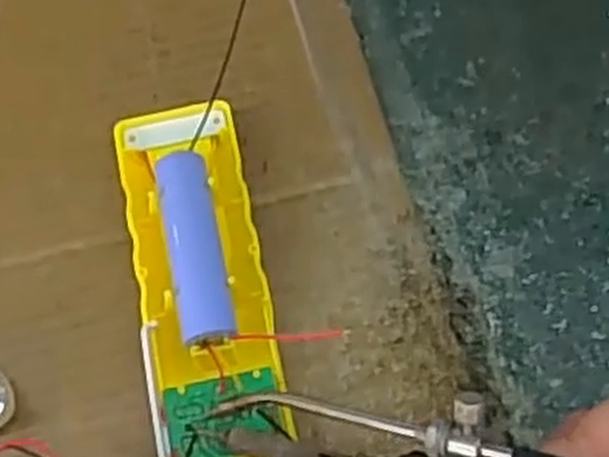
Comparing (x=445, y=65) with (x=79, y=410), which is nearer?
(x=79, y=410)

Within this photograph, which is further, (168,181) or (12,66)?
(12,66)

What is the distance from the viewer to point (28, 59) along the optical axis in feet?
1.140

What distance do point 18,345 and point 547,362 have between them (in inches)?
7.18

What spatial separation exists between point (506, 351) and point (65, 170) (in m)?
0.170

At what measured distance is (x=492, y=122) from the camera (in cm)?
34.8

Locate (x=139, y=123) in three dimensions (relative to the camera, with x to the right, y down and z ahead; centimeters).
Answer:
(-5.8, -3.7, 32.8)

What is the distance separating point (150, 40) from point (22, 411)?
5.50 inches

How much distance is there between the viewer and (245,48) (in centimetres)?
34.7

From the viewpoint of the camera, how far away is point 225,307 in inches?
11.78

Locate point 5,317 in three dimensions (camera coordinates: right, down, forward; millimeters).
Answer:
(-103, 30, 326)

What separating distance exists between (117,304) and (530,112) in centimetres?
16.6

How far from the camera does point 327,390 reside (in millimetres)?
318

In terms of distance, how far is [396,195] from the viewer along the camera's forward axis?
0.335 metres

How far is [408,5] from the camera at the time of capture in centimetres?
35.9

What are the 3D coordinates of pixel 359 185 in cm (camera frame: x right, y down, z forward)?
(2.0, -1.6, 33.6)

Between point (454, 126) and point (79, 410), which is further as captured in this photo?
point (454, 126)

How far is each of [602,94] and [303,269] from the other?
0.131 metres

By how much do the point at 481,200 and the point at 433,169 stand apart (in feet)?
0.068

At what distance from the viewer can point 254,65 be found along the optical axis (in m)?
0.347

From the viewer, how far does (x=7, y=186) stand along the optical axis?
13.35 inches
